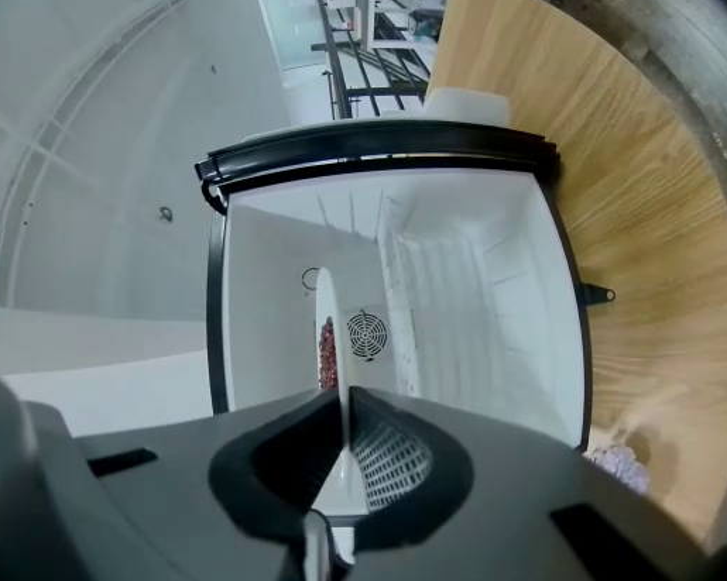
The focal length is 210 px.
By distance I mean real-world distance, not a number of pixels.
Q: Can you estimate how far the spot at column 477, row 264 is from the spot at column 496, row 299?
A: Approx. 7.8 cm
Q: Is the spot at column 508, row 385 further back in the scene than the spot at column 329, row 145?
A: Yes
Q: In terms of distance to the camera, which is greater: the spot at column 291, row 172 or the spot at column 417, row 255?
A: The spot at column 417, row 255
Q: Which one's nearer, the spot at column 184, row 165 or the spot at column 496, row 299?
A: The spot at column 496, row 299
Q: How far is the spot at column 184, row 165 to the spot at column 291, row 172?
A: Approx. 367.4 cm
